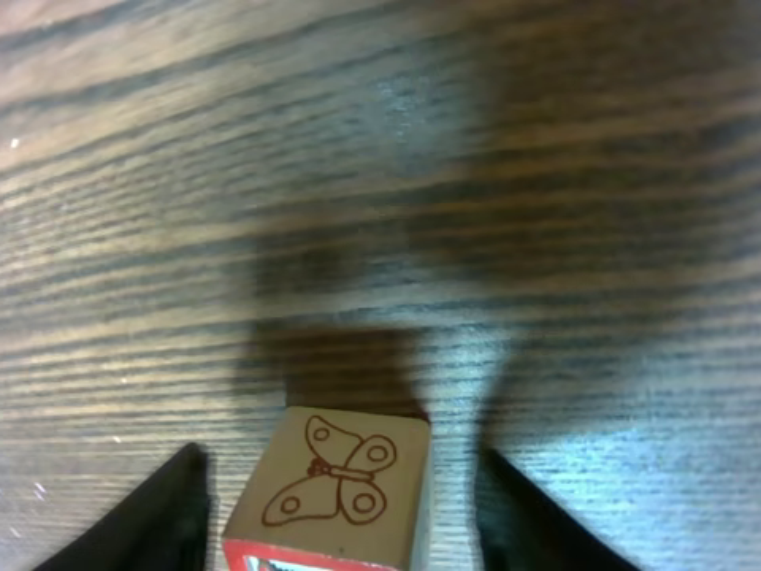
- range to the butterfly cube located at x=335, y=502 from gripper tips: 1 centimetre
